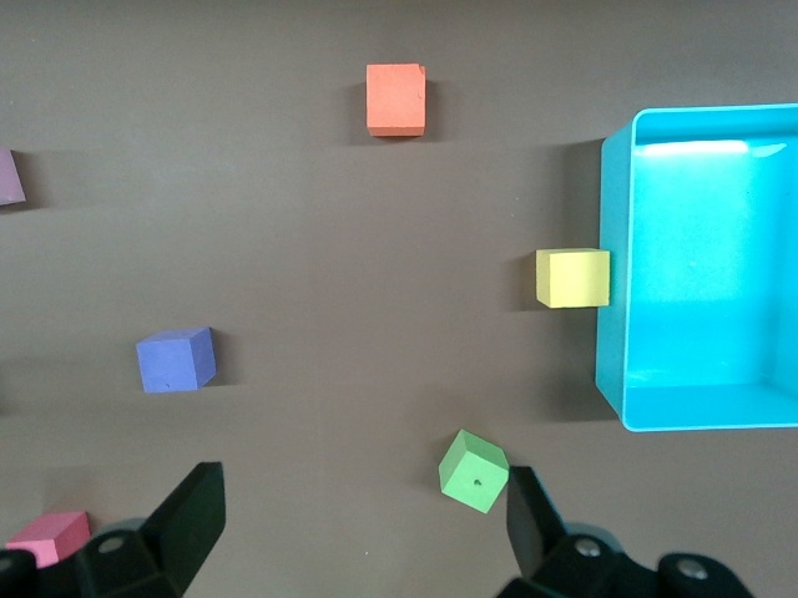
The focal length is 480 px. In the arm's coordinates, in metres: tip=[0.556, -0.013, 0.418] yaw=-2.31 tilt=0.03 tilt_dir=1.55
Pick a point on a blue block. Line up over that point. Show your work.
Blue block: pixel (176, 358)
Spot straight below the gripper: (398, 302)
Gap right in the image: about -0.247 m
Gap up in the image: about -0.051 m
Image right, in the arm's axes = (cos(yaw), sin(yaw)) = (cos(-2.31), sin(-2.31)) = (-0.674, -0.739)
Image up, in the arm's axes = (-sin(yaw), cos(yaw)) = (0.739, -0.674)
Move = gap right * image right + gap up * image up = -0.247 * (-0.674, -0.739) + (-0.051) * (0.739, -0.674) = (0.129, 0.217) m
Target = tip + move = (0.556, -0.013) + (0.129, 0.217) = (0.685, 0.204) m
Distance to move = sqrt(0.129^2 + 0.217^2) = 0.252 m
Lined up before the move (within 0.02 m)? 0.252 >= 0.02, so no
